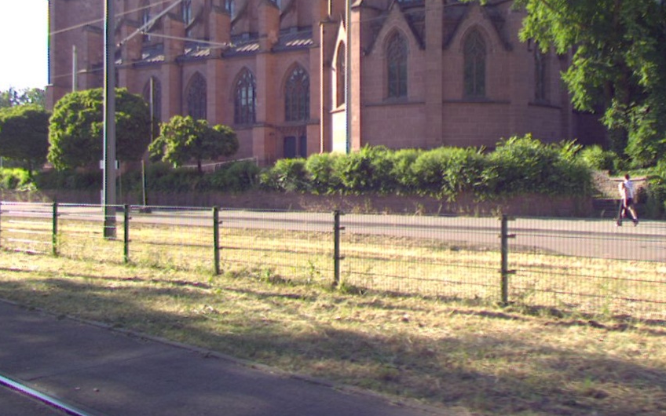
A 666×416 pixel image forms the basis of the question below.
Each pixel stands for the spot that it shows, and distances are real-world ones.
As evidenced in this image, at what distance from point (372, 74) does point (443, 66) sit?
4295mm

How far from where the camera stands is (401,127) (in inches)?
1753

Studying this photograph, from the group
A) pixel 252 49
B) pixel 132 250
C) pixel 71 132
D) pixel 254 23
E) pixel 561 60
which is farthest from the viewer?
pixel 254 23

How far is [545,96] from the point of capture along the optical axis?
1804 inches

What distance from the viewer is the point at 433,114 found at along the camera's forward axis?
43.2 metres

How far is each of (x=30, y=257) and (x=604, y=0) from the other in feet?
101

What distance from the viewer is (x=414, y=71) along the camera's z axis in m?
44.0

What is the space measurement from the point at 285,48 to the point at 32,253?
52.3m

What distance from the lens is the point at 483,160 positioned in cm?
3351

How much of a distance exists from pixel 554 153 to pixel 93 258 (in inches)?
1047

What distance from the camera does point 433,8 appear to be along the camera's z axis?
141ft

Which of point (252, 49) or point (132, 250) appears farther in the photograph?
point (252, 49)

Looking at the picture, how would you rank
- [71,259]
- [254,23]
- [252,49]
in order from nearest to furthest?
[71,259] → [252,49] → [254,23]

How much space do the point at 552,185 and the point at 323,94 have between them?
20823 millimetres

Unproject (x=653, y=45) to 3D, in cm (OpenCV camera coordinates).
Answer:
(1388, -684, 3373)

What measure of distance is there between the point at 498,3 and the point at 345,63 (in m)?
10.2

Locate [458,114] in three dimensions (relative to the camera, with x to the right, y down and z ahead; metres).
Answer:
(7.02, -5.08, 43.64)

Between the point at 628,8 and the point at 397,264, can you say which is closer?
the point at 397,264

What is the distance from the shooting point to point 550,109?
152ft

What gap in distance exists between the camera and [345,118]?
47431 mm

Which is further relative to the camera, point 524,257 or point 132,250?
point 132,250

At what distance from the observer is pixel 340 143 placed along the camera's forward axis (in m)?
39.4

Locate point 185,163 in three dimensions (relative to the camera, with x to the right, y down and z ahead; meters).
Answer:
(-9.13, -2.66, 48.45)
